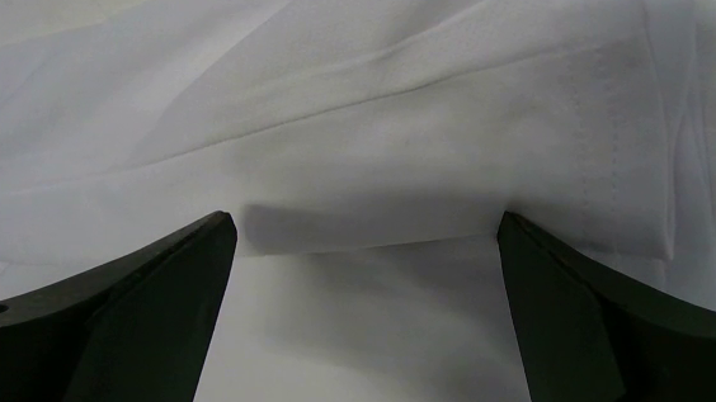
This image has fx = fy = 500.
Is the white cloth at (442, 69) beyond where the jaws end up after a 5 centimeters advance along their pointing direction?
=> no
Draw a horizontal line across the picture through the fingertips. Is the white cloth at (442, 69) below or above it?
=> Above.
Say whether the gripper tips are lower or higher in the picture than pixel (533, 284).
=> Higher.
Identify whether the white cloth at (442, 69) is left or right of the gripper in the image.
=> Right.
